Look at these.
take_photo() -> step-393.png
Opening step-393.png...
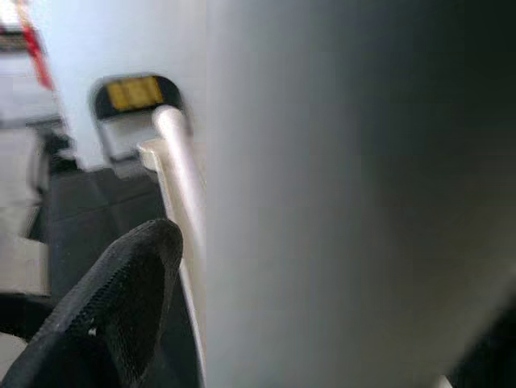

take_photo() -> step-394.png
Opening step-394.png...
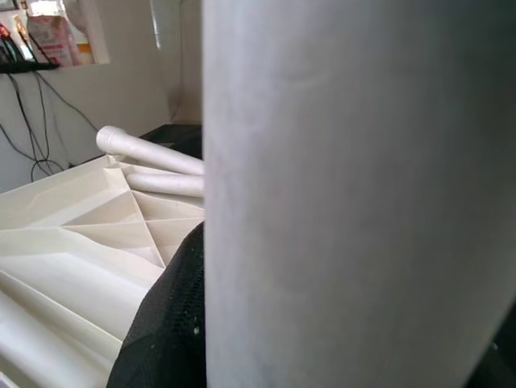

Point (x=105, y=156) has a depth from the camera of 501 millimetres.
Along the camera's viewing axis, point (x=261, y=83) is 48 millimetres out.
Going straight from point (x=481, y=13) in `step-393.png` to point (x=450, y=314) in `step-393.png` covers 112 millimetres.
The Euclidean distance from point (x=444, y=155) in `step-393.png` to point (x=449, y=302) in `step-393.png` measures 47 millimetres.
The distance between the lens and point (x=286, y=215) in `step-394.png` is 52 millimetres.
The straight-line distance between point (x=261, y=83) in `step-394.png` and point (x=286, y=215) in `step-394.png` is 20 millimetres.
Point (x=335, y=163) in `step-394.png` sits 48 millimetres from the camera.
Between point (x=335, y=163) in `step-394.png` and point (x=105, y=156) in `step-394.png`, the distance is 519 millimetres.
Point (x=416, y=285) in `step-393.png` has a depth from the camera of 65 millimetres.
